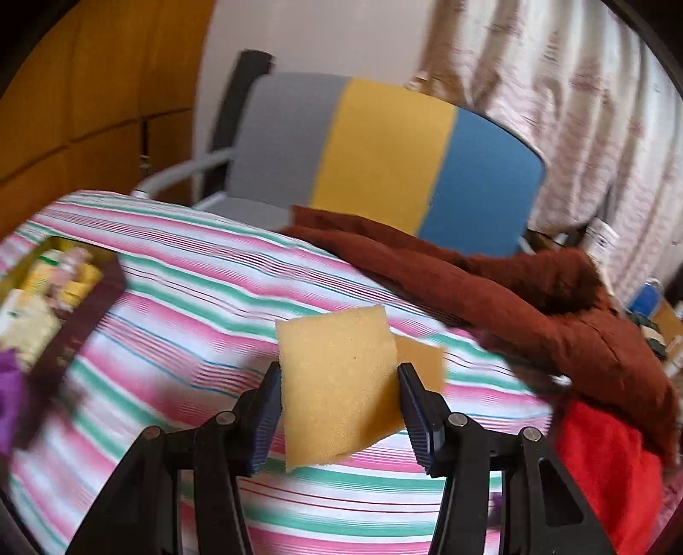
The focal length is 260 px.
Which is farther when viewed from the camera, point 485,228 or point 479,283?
point 485,228

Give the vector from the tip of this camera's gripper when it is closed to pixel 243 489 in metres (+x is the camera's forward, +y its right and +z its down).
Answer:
(0.026, -0.077, 0.113)

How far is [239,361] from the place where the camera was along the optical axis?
0.242m

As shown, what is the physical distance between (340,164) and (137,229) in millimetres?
660

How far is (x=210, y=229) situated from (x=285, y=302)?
0.705 feet

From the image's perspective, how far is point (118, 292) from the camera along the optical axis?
9.47 inches

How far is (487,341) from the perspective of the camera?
13.51 inches

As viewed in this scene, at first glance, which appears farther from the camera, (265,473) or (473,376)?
(473,376)

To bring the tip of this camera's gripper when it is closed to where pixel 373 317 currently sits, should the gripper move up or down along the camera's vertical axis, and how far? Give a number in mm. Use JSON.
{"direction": "up", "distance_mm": 27}

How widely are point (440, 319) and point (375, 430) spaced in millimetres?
277

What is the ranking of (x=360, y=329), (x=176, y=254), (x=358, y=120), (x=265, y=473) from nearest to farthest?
(x=360, y=329) → (x=265, y=473) → (x=176, y=254) → (x=358, y=120)

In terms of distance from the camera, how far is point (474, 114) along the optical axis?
0.656 m

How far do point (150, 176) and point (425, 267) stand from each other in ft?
4.345

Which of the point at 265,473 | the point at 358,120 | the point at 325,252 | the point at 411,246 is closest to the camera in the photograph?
the point at 265,473

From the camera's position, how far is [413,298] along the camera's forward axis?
0.373 metres

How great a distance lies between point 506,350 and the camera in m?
0.339

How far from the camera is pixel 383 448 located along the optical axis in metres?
0.211

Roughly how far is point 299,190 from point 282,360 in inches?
34.52

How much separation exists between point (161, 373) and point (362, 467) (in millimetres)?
209

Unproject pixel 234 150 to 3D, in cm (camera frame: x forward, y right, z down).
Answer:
(85.6, -41.6, -58.6)

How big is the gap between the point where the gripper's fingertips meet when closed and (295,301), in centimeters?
20.0

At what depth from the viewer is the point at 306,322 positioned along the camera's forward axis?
0.417ft

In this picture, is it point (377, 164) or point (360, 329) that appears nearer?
point (360, 329)

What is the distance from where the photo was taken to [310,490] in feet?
0.555

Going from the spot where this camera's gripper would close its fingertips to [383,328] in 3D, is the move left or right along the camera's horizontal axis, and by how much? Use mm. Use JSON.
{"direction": "right", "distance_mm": 21}

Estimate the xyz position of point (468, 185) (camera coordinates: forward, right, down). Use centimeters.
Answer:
(73.8, 42.6, -37.3)

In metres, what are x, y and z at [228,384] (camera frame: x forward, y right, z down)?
(0.222, -0.104, 0.081)
